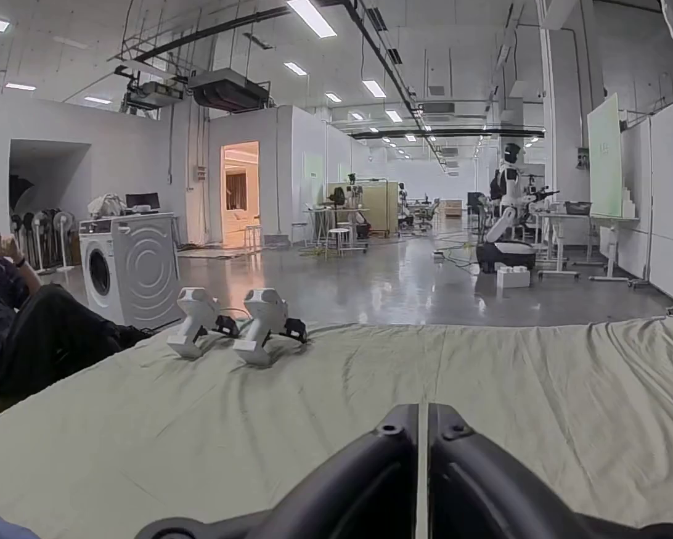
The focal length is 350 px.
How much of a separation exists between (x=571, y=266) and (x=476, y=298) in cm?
188.8

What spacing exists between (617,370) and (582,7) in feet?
23.166

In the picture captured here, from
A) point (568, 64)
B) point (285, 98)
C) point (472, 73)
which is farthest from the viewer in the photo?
point (285, 98)

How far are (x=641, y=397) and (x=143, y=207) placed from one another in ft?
9.773

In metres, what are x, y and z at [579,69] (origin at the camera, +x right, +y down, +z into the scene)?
(3.975, -3.533, 4.334)

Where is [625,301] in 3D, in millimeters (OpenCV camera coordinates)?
(2473, 315, 2311)

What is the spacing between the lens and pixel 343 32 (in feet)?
18.877

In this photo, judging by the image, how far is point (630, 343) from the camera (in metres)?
0.665

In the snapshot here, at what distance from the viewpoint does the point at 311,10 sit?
3.735m

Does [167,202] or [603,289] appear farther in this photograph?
[167,202]

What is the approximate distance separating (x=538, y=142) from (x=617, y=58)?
8.251 ft

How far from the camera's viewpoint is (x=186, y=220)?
7.211 metres

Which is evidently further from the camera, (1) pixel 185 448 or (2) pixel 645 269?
(2) pixel 645 269

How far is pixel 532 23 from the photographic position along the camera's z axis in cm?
472.3

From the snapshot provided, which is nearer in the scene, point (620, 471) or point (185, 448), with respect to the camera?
point (620, 471)

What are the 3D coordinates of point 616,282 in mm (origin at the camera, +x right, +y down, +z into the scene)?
(2977, 172, 2923)

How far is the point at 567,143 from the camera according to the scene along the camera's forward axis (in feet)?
15.221

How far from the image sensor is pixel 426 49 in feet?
20.840

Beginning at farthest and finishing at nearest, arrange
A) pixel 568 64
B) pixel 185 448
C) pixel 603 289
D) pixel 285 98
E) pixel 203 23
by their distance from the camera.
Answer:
pixel 285 98 → pixel 203 23 → pixel 568 64 → pixel 603 289 → pixel 185 448

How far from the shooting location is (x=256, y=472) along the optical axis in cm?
45.6

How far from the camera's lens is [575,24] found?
413.8cm

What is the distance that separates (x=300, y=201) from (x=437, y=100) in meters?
3.738

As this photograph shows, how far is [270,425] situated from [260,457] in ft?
0.283
